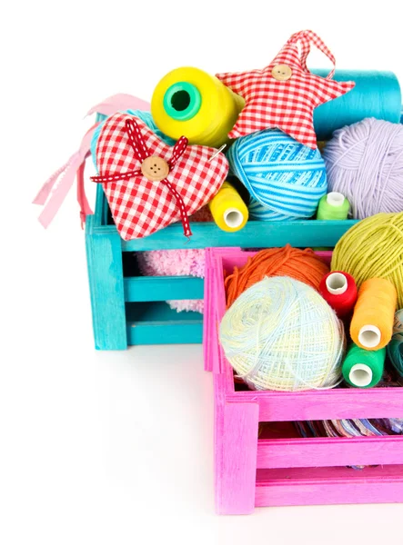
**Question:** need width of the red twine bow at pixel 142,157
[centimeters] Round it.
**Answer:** 7cm

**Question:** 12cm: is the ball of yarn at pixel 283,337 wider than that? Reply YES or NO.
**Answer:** NO

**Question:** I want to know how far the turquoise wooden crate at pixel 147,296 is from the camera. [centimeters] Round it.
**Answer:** 85cm

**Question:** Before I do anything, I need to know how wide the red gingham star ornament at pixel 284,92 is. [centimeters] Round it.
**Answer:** 10cm

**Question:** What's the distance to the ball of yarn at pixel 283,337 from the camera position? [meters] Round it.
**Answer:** 0.67m

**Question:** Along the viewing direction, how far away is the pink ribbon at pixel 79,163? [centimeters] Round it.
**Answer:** 90cm

